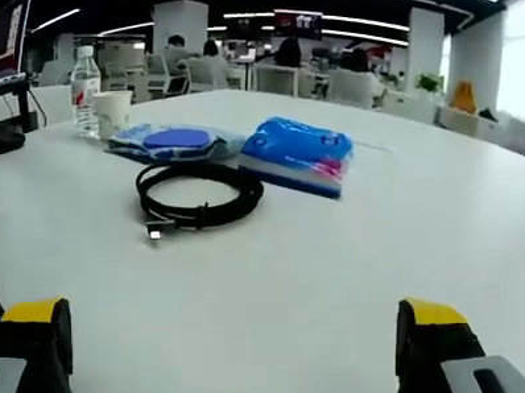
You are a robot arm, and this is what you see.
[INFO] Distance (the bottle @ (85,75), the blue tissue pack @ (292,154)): 41.0 cm.
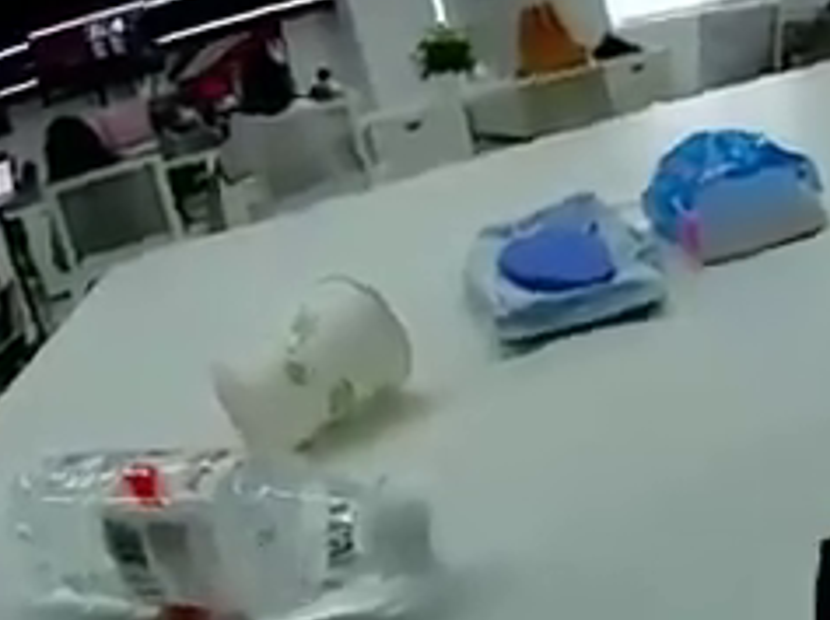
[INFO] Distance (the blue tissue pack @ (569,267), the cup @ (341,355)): 19.9 cm.
